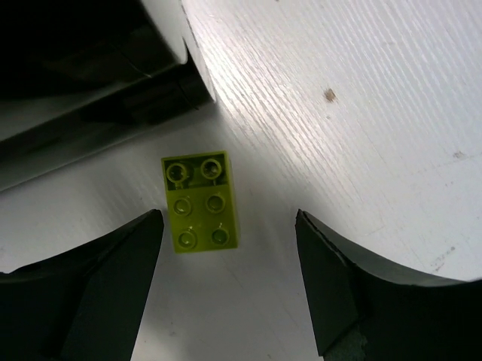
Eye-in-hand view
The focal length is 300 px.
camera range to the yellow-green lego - 137 mm
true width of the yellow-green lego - 32 mm
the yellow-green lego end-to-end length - 46 mm
